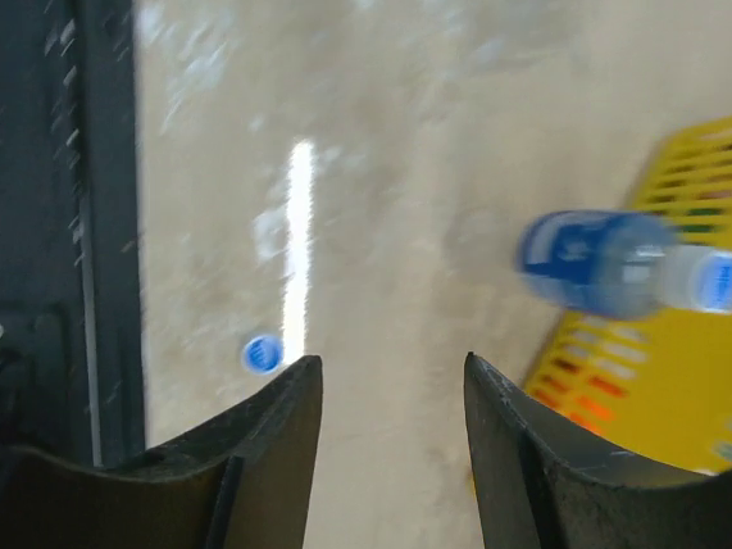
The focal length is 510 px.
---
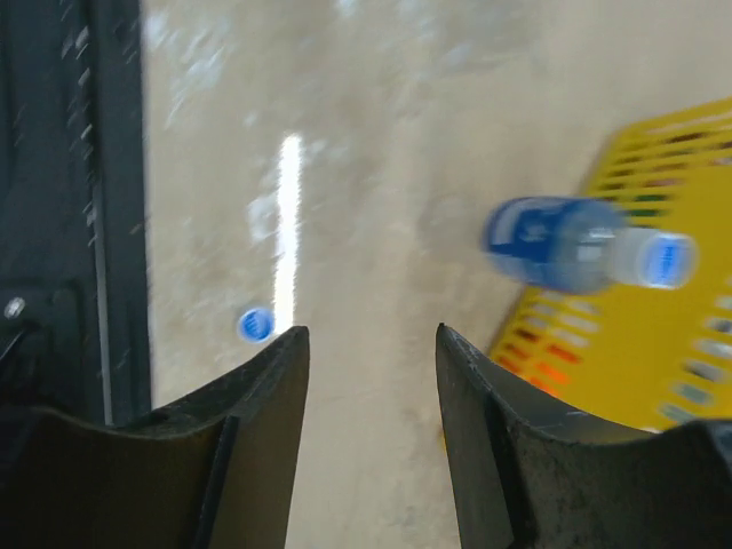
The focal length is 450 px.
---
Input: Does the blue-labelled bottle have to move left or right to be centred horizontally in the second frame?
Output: left
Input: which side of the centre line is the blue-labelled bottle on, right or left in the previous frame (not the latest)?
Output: right
